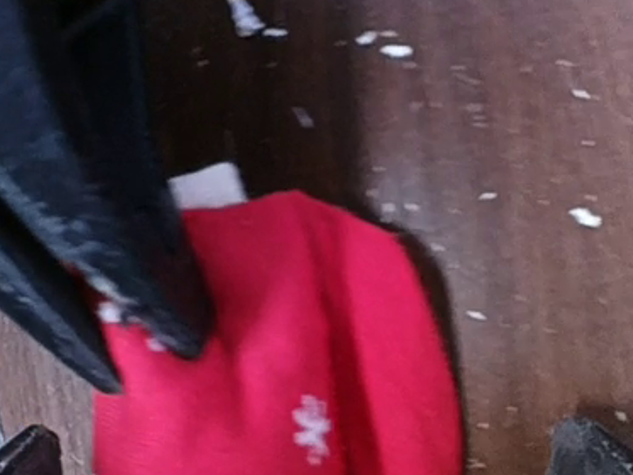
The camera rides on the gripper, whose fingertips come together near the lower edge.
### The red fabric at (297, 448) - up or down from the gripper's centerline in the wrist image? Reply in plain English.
Pointing the TCP at the red fabric at (297, 448) means moving it in the image up.

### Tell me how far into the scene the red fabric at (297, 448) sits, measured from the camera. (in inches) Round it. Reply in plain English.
The estimated depth of the red fabric at (297, 448) from the camera is 3 inches.

